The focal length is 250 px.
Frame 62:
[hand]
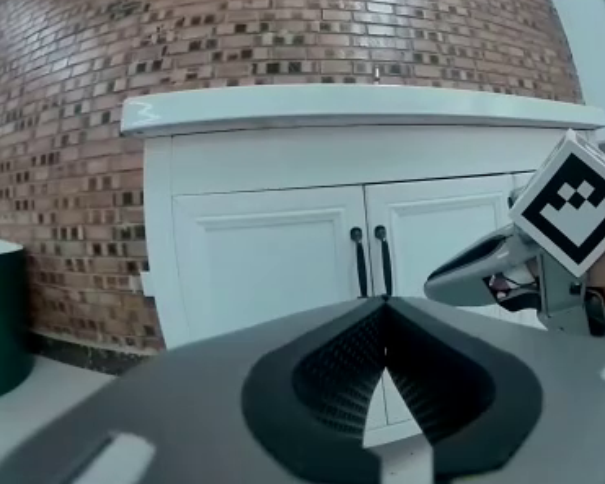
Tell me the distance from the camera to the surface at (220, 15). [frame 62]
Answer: 29.0 inches
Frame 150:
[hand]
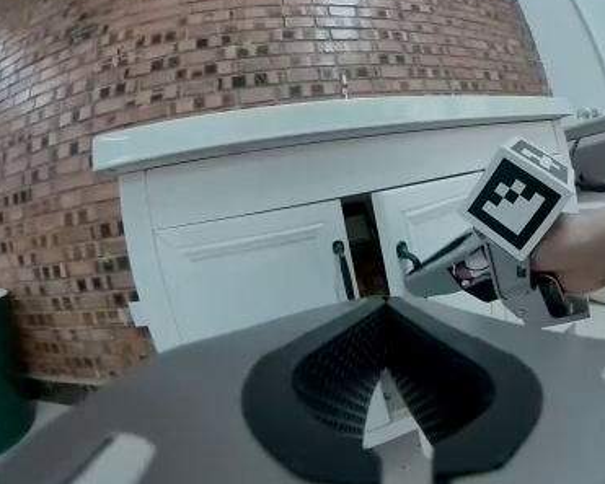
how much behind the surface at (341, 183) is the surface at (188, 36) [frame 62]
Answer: 15.7 inches
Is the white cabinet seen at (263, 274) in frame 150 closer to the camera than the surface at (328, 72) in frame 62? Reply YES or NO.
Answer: YES
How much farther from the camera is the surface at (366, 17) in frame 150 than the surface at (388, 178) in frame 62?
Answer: 15.1 inches
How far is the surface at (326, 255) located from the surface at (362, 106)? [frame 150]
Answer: 9.3 inches
